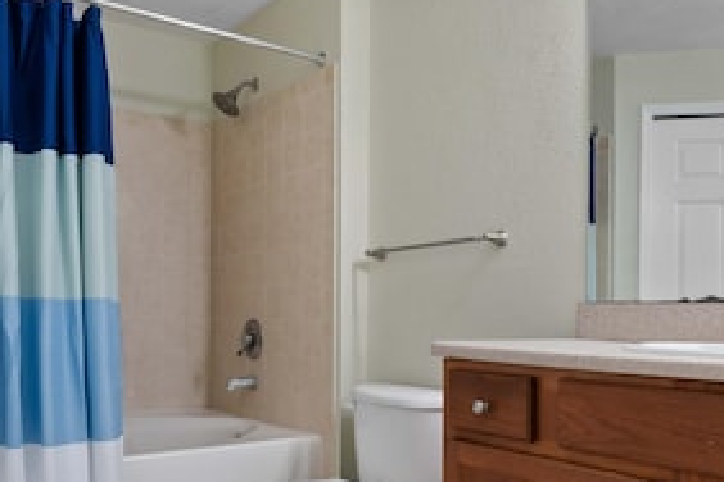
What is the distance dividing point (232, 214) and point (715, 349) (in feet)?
7.83

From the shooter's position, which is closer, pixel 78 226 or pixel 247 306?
pixel 78 226

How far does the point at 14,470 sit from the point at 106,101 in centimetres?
113

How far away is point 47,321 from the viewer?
6.58 feet

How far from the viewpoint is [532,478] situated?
126cm

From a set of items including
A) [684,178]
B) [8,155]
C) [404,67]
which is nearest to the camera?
[684,178]

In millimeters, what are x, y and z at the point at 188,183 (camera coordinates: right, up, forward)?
(-828, 261, 3399)

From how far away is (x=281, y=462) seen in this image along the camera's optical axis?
2468mm

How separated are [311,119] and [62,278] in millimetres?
1127

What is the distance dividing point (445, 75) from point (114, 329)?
132 centimetres

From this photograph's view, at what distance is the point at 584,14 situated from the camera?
1922 mm

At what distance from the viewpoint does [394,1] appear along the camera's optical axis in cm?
260

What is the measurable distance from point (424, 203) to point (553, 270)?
595 millimetres

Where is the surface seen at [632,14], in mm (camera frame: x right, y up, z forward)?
(662, 547, 1813)

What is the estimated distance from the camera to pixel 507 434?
1.32 meters

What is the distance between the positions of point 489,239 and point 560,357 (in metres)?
0.92

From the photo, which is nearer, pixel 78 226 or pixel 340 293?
pixel 78 226

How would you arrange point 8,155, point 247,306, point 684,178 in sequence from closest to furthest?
1. point 684,178
2. point 8,155
3. point 247,306

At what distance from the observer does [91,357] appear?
82.2 inches

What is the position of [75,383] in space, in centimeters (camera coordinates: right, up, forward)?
(-85, -43, 204)

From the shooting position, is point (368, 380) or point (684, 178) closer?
point (684, 178)

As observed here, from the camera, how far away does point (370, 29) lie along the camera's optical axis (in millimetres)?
2702

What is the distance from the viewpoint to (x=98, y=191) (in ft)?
7.08
